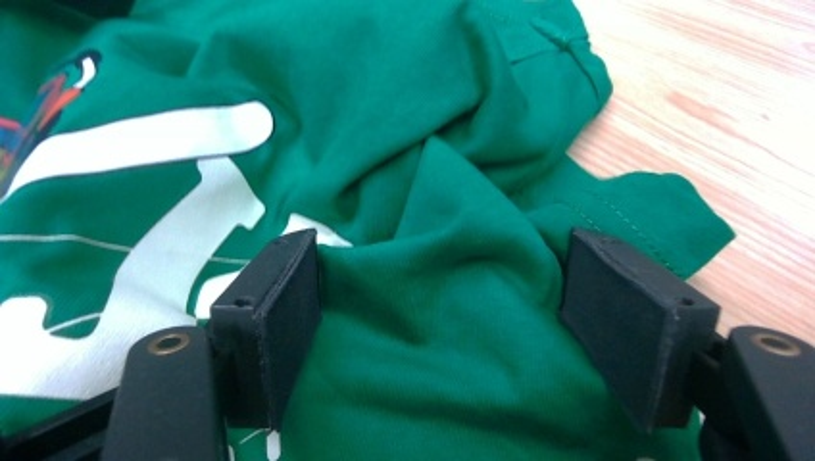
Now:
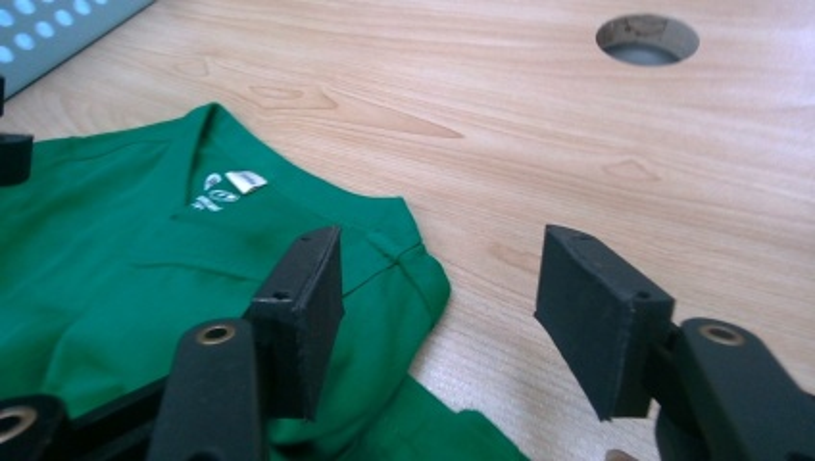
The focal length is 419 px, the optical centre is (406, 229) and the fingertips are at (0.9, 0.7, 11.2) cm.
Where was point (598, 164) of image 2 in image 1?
[798, 40]
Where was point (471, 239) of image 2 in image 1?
[648, 84]
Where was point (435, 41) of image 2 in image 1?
out of view
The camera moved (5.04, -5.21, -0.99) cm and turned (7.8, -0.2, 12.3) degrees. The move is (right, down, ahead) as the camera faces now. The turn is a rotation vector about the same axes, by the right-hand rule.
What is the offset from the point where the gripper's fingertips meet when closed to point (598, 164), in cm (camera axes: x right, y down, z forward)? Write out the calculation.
Match in image 1: (798, 40)
Lens distortion: small
With the camera's turn undone = (798, 40) rotated by (-7.8, 0.2, -12.3) degrees = (736, 31)
Shift in x = 736 - 598 = 138 px
Pixels from centre = 736 - 406 = 330 px
Depth = (focal length * move right - pixels from centre * move ahead) / shift = (419 * 5.04 - 330 * (-0.99)) / 138 = (2111.76 - (-326.7)) / 138 = 2438.46 / 138 = 17.7 cm
Right of the camera = (x - centre x) * depth / focal length = (598 - 406) * 17.7 / 419 = 8.1 cm
Down from the camera = (y - centre y) * depth / focal length = (164 - 229) * 17.7 / 419 = -2.7 cm
Offset = (right, down, depth) - fingertips = (8.1, -2.7, 17.7) - (0.9, 0.7, 11.2) = (7.2, -3.4, 6.5) cm
Between the fingers? no
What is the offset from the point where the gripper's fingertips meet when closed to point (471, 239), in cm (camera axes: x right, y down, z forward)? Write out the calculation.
Match in image 1: (648, 84)
Lens distortion: small
With the camera's turn undone = (648, 84) rotated by (-7.8, 0.2, -12.3) degrees = (610, 99)
Shift in y = 99 - 239 = -140 px
Pixels from centre = 99 - 229 = -130 px
Depth = (focal length * move down - pixels from centre * move ahead) / shift = (419 * (-5.21) - (-130) * (-0.99)) / (-140) = (-2182.99 - 128.7) / (-140) = -2311.69 / (-140) = 16.5 cm
Right of the camera = (x - centre x) * depth / focal length = (471 - 406) * 16.5 / 419 = 2.6 cm
Down from the camera = (y - centre y) * depth / focal length = (239 - 229) * 16.5 / 419 = 0.4 cm
Offset = (right, down, depth) - fingertips = (2.6, 0.4, 16.5) - (0.9, 0.7, 11.2) = (1.7, -0.3, 5.3) cm
Between the fingers? no
